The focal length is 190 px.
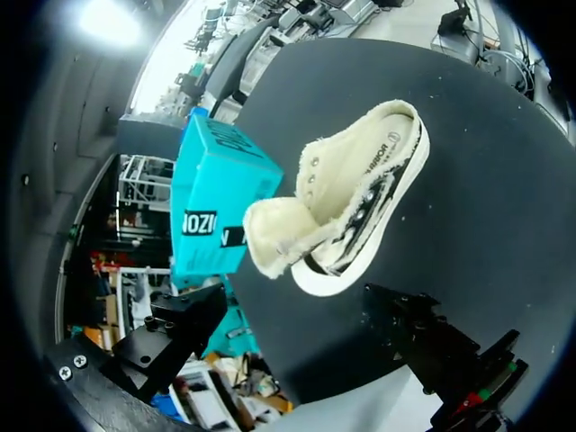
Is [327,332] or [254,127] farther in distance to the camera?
[254,127]

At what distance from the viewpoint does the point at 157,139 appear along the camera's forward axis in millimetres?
1238

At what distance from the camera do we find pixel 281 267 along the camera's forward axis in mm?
135

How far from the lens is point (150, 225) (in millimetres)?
3119

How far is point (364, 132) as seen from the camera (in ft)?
0.62

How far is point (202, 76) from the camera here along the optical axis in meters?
3.17

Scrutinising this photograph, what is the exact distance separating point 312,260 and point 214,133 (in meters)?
0.33

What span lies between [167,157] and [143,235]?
8.583 ft

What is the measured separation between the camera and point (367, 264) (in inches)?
8.55

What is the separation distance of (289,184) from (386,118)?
0.21 meters

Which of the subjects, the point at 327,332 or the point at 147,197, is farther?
the point at 147,197

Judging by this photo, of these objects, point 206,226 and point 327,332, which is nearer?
point 327,332

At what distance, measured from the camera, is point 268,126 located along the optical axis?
420 millimetres

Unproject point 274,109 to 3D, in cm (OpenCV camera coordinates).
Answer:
(-4.8, -27.8, 41.0)

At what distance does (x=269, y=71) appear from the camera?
0.47m

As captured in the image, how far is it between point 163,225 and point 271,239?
4109 mm

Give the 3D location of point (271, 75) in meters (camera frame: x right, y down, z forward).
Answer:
(-0.072, -0.455, 0.458)

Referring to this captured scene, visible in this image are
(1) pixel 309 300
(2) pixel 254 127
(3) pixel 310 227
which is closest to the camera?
(3) pixel 310 227

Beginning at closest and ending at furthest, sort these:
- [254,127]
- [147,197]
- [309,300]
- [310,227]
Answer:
1. [310,227]
2. [309,300]
3. [254,127]
4. [147,197]

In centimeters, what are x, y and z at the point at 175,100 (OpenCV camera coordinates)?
(-314.3, -322.1, 353.2)

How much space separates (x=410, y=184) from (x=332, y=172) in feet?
0.31

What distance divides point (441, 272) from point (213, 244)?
1.261 feet

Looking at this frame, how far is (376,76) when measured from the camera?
21.9 centimetres
